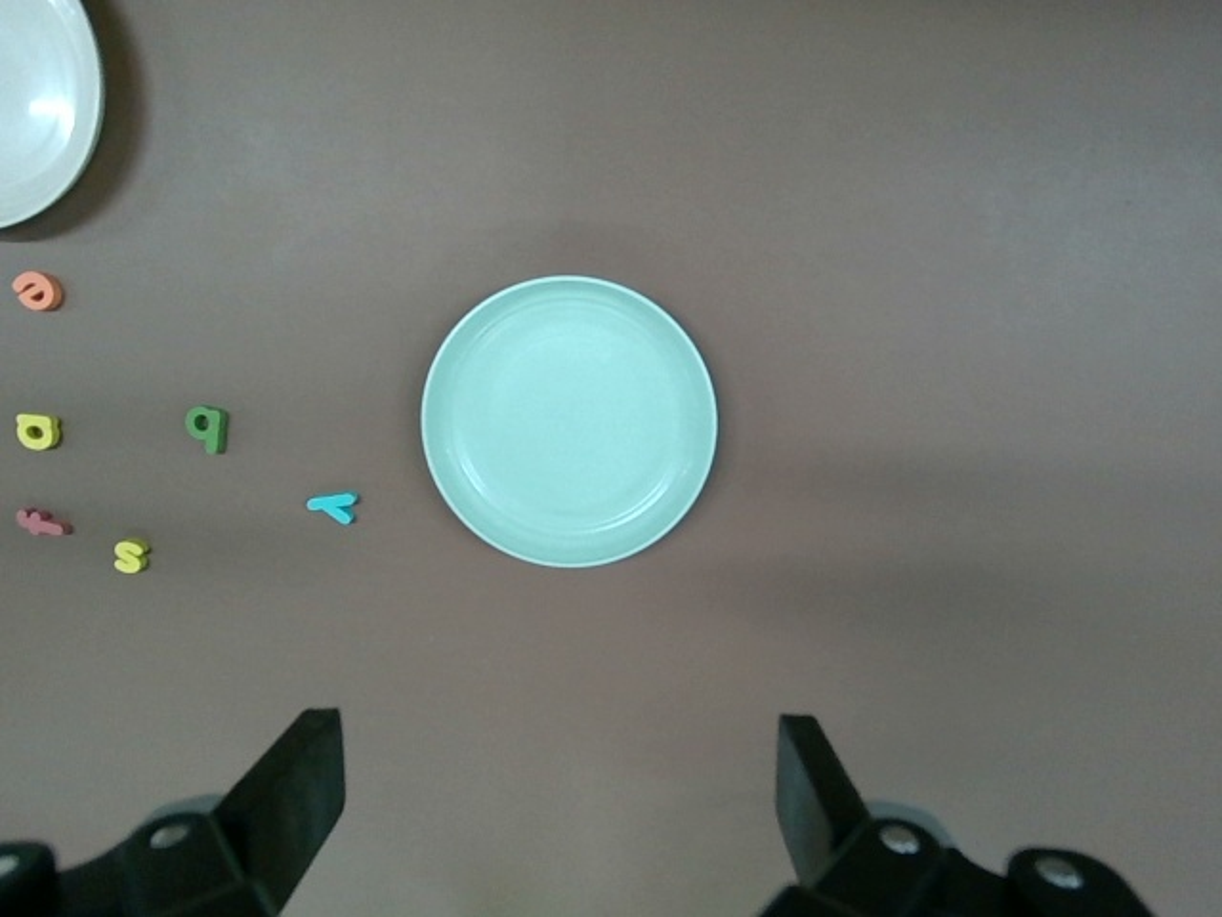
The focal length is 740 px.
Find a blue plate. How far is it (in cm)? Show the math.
Position in the image: (569, 411)
Edge pixels: (422, 422), (716, 422)
Span in pixels = 716 - 422 = 294 px
True span ≈ 19.8 cm
Distance = focal length * true span / span in pixels = 740 * 19.8 / 294 = 49.8 cm
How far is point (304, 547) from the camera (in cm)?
54.6
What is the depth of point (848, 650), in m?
0.56
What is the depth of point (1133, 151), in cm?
48.0
